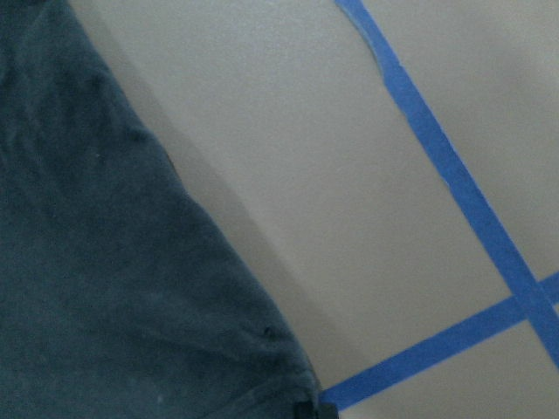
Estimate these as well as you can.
1. i need the depth for the point at x=83, y=99
Measure in cm. Don't use digits.
Eighteen centimetres.
2. Can you tell how far the point at x=203, y=109 is from the camera, in cm? Don't use digits.
Eighteen centimetres.
3. Looking at this photo, what's the depth of the point at x=288, y=157, in cm? Don't use digits.
Seventeen centimetres.
4. So how far away from us is the point at x=507, y=285 in this picture, in cm? Don't use digits.
Fifteen centimetres.
